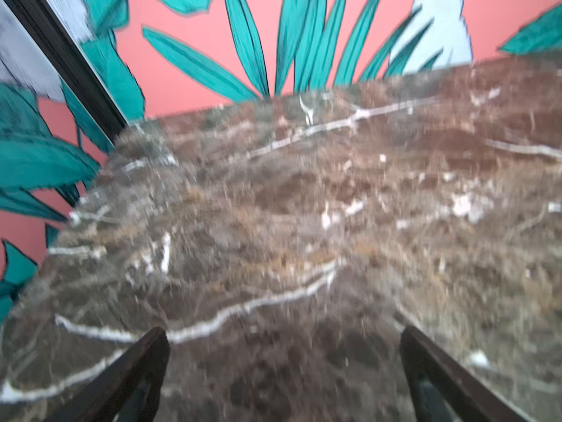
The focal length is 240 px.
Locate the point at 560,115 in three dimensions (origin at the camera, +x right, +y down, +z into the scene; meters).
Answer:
(0.302, -0.097, 0.252)

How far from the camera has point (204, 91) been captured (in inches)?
15.66

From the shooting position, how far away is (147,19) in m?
0.323

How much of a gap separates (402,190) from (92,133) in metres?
0.472

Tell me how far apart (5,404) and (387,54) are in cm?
54.7

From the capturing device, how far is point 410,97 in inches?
12.35

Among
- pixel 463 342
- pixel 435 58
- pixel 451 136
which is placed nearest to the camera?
pixel 463 342

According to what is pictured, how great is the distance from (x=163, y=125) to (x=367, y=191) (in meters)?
0.317

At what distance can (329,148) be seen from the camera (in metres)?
0.275

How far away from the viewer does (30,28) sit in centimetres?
30.0

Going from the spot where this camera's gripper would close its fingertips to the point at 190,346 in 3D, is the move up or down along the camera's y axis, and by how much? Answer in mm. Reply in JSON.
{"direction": "down", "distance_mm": 40}

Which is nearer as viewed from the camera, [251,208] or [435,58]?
[251,208]

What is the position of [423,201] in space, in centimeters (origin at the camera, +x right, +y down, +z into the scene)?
(12.8, -0.8, 21.3)

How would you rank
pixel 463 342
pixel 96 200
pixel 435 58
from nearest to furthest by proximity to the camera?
pixel 463 342 → pixel 96 200 → pixel 435 58

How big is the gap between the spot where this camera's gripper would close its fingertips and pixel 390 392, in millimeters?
90

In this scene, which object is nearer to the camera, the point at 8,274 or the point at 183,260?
the point at 183,260

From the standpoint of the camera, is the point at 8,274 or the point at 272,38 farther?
the point at 272,38

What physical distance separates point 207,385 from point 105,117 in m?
0.429

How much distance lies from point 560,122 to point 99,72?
60.5cm

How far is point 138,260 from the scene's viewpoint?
8.60 inches

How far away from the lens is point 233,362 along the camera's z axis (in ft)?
0.520

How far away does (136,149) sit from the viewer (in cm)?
33.4

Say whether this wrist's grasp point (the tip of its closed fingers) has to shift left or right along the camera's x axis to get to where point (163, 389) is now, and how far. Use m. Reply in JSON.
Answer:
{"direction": "left", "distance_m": 0.075}

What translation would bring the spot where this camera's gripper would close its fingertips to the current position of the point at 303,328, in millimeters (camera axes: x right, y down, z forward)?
(16, 27, 69)

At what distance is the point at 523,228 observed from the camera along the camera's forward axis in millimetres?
184

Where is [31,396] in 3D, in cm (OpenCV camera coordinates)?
(-16.8, 11.7, 16.3)

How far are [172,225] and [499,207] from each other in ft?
0.967
